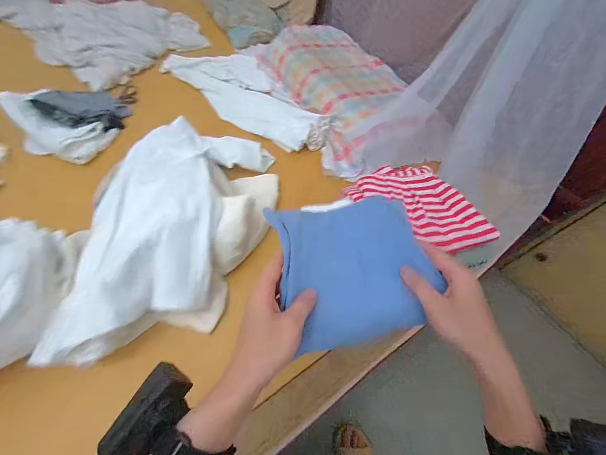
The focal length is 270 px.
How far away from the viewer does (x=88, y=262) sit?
0.47m

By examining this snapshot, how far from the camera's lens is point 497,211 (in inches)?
27.49

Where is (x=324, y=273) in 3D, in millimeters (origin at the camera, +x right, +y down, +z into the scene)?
(24, 52, 305)

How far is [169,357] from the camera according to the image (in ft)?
1.80

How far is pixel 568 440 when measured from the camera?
0.723 ft

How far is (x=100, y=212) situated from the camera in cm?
54.4

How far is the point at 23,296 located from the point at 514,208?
3.259 feet

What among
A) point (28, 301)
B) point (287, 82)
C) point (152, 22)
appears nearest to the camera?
point (28, 301)

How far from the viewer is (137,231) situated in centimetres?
48.5

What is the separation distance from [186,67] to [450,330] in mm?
1065

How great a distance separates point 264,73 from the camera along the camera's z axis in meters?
0.93

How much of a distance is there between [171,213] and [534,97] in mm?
736

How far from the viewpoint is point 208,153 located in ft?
2.15

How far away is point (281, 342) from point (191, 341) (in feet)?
1.34

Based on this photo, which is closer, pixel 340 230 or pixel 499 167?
pixel 340 230

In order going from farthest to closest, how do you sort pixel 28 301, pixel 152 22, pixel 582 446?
pixel 152 22 > pixel 28 301 > pixel 582 446

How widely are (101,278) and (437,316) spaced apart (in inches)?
19.48

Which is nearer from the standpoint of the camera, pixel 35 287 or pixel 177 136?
pixel 35 287

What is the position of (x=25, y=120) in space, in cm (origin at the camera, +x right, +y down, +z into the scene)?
(-71.2, -27.5, 69.8)

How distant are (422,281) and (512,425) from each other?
13.5 centimetres

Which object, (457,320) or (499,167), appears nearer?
(457,320)

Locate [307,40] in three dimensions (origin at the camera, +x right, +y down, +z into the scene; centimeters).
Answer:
(1.4, -61.9, 89.7)

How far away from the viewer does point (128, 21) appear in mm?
971
